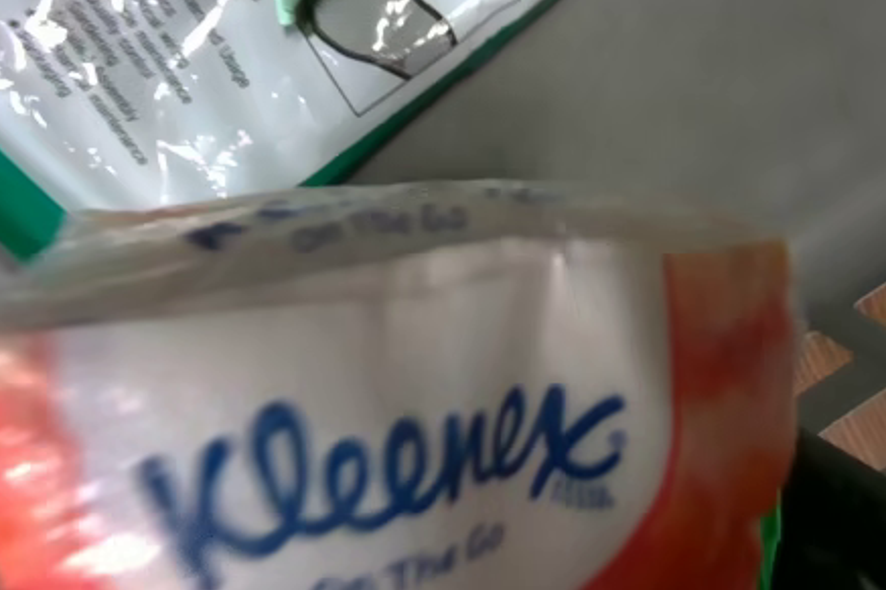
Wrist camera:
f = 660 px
Is the green packet @ column 37, row 33 on the left or right of the gripper as seen in the photo? -> left
Report the distance the green packet @ column 37, row 33 lies ahead of the fingertips along the gripper's heading. Measure in centimetres. -> 5.1
